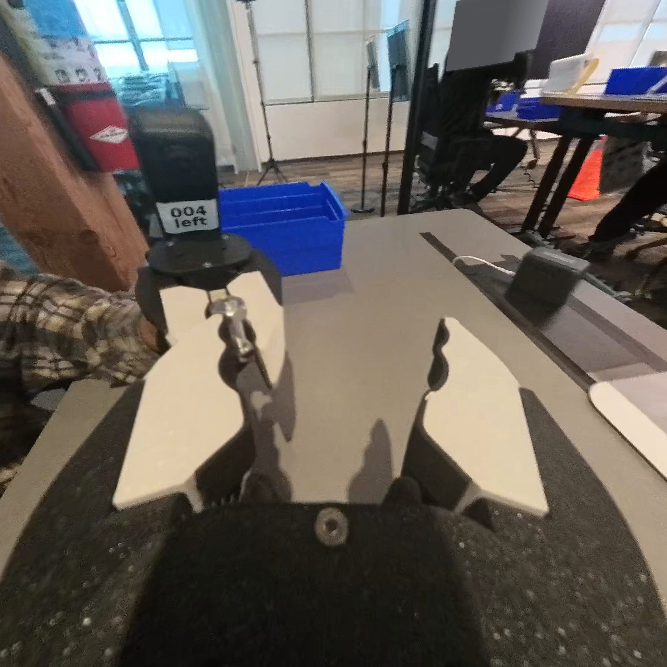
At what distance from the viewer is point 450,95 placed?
185.0 centimetres

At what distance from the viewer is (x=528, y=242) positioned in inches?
86.26

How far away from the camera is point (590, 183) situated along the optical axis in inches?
110.99

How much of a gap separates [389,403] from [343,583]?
0.890 feet

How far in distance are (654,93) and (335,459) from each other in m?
2.254

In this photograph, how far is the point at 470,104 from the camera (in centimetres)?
185.9

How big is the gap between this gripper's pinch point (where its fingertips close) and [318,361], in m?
0.217

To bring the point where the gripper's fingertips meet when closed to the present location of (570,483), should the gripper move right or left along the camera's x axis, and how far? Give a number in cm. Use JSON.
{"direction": "right", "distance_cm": 5.1}

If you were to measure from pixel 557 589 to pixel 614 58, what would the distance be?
7.624m

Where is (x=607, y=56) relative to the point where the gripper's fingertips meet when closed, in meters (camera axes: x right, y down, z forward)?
(4.319, -4.348, 4.263)

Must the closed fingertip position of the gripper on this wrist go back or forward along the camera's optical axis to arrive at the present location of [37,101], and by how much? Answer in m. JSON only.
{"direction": "forward", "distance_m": 0.352}

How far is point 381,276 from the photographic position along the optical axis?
497 millimetres

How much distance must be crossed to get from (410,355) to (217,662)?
1.115 feet

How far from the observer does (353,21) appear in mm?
3697

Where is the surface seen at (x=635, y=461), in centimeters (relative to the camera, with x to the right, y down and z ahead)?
(27.0, 11.5, 25.0)

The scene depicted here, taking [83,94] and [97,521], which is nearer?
[97,521]

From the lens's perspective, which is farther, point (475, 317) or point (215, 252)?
point (475, 317)

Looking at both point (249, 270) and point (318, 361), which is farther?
point (318, 361)

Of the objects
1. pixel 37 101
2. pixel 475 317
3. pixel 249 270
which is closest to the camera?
pixel 249 270

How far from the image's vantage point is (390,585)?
4.3 cm

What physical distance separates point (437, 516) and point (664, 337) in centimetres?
51.2

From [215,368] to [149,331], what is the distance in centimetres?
19.6

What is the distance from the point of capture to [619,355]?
342 millimetres

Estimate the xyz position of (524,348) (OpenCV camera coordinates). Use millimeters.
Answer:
(243, 20, 357)

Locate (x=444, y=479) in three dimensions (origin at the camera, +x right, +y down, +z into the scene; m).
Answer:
(0.026, 0.034, 0.066)

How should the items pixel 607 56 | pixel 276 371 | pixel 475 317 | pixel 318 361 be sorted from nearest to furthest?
pixel 276 371, pixel 318 361, pixel 475 317, pixel 607 56

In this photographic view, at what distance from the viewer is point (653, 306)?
1.512 metres
